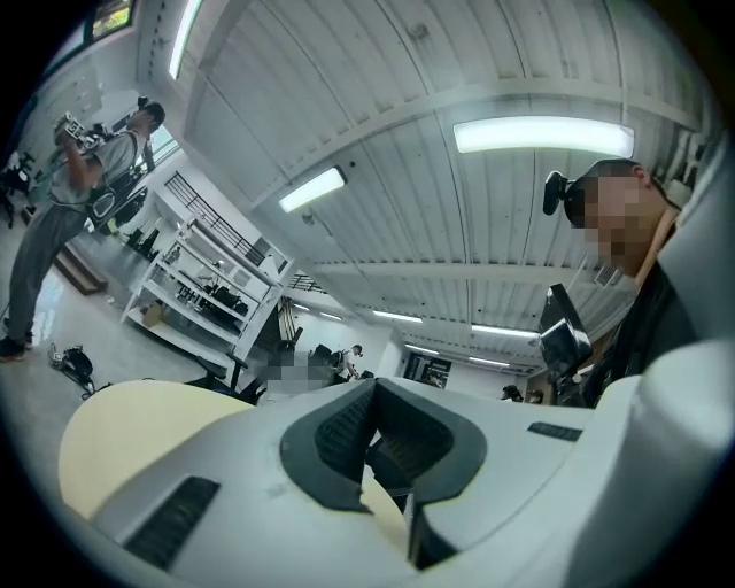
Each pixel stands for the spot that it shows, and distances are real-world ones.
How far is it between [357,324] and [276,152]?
4.995 metres

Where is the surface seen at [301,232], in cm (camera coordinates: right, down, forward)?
(-129.9, -111.6, 309.4)

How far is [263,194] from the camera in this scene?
2237mm

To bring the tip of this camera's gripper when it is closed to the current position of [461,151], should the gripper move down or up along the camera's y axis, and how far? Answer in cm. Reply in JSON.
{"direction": "up", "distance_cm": 94.8}

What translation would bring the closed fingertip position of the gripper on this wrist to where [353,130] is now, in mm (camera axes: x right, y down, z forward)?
(-144, -1375, 1010)

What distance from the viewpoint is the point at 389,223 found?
215.4cm

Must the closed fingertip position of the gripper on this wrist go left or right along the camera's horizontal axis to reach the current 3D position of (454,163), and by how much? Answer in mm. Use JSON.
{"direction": "right", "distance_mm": 726}

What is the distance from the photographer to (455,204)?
1.568 metres

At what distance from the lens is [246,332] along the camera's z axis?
287.6 cm

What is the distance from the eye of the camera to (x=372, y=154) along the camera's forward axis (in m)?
1.432

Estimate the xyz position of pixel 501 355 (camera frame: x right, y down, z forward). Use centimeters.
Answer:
(389.2, 191.3, 424.8)

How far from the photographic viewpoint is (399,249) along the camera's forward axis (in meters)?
2.530

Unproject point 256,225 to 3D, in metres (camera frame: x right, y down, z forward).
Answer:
(-2.243, -1.301, 2.979)

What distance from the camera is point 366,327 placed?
552.3 centimetres

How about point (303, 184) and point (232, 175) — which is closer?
point (303, 184)

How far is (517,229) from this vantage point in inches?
56.58

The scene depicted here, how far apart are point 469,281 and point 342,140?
8.044 feet

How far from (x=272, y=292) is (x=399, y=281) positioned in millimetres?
2473

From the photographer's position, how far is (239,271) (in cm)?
735.7

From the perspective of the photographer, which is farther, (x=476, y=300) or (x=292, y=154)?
(x=476, y=300)

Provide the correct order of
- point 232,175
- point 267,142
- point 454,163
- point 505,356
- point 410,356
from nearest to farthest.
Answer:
point 454,163 < point 267,142 < point 232,175 < point 505,356 < point 410,356

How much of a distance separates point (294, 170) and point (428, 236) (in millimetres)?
1811

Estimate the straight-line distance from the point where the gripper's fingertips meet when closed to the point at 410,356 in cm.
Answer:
619.2

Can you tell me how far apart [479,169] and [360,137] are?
1042 millimetres

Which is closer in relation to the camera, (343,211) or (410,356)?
(343,211)

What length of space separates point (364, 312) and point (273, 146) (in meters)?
4.481

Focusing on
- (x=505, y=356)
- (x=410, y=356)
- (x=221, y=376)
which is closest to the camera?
(x=221, y=376)
